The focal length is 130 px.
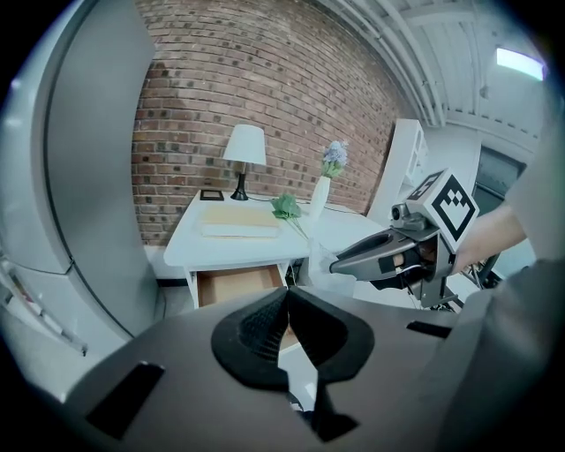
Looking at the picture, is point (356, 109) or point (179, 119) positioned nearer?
point (179, 119)

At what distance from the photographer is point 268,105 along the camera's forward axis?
0.639 metres

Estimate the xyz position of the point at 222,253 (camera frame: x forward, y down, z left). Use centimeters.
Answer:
(29.6, 6.9, 14.8)

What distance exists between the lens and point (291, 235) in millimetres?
457

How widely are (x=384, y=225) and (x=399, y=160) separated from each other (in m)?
0.798

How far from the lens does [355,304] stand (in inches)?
2.61

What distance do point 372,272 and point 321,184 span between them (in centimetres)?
55.6

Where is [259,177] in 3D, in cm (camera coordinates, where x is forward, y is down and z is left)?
(83.3, -31.1, 16.0)

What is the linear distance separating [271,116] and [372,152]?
1199 millimetres

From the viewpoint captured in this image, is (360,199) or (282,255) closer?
(282,255)

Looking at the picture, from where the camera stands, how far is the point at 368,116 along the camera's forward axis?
973 mm

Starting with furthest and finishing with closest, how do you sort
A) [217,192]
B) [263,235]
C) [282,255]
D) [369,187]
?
[369,187], [217,192], [263,235], [282,255]

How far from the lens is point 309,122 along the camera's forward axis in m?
0.794

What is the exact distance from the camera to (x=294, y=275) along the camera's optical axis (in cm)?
126.4

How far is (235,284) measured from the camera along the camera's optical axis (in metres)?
0.470

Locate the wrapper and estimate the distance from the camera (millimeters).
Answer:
(320, 265), 158 millimeters

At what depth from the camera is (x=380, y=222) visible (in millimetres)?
1424

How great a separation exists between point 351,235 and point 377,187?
4.449ft
